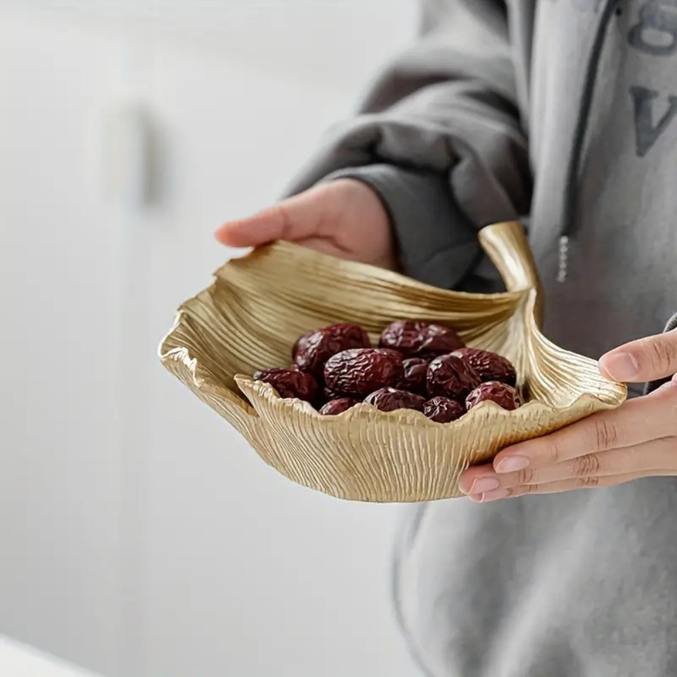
The pile of red dates: more than 60 cm from the lens or not?

Yes.

Please determine how far apart the white drawstring tip at <562, 259> and the wrinkled dried fruit at <420, 338> are.

12.0 cm.

For the log: distance between the spot at <676, 443> and the pile of red dates at <394, 371>?

16.0 cm.

Straight-line distance, the spot at <424, 520> to the spot at <528, 63>?

30.5 cm.

What's the range from the camera to the wrinkled dried fruit at <420, 338>?

95.2 cm.

